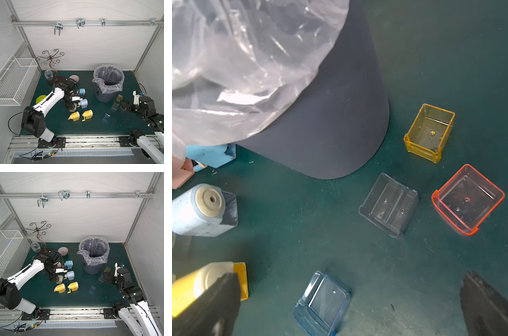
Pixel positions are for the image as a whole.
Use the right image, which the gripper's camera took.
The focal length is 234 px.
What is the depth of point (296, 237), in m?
0.35
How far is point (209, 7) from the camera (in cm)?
9.9
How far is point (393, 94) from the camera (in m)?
0.37
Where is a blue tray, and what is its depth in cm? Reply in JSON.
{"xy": [322, 305], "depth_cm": 30.3}
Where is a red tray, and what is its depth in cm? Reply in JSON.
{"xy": [467, 199], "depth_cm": 28.4}
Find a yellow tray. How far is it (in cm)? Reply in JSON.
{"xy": [429, 132], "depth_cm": 32.0}
